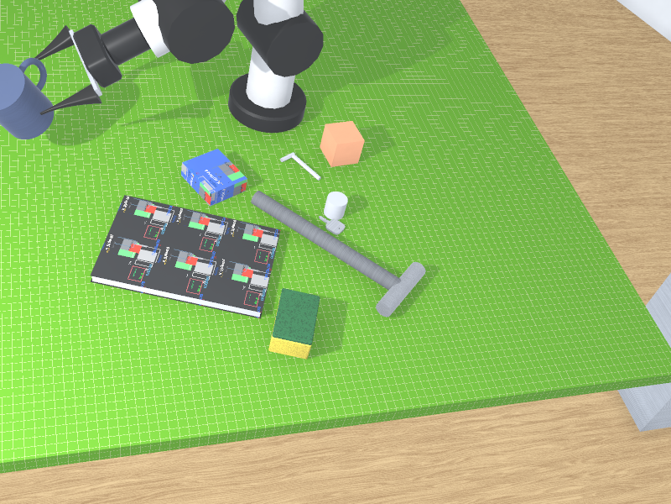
> Estimate depth: pixel (x=238, y=399).
3.7 feet.
> Does the cube seen at (x=341, y=144) sit beyond the 3 feet mark from the camera? Yes or no?
Yes.
> pixel (x=256, y=275) vs pixel (x=329, y=61), which is further away
Pixel (x=329, y=61).
> Checking: how far is the key seen at (x=333, y=225) from the cube seen at (x=341, y=144)?
0.5 feet.
> What's the distance from my viewpoint to the hammer seen at (x=346, y=254)?
4.3 feet.
> Which one's nearer, pixel (x=283, y=327) or pixel (x=85, y=116)?
Pixel (x=283, y=327).
> Estimate how far from the lens the key seen at (x=333, y=225) is.
4.5 feet.
> What's the length of the vector from pixel (x=329, y=61) to the book seen at (x=188, y=256)?
2.0 feet.
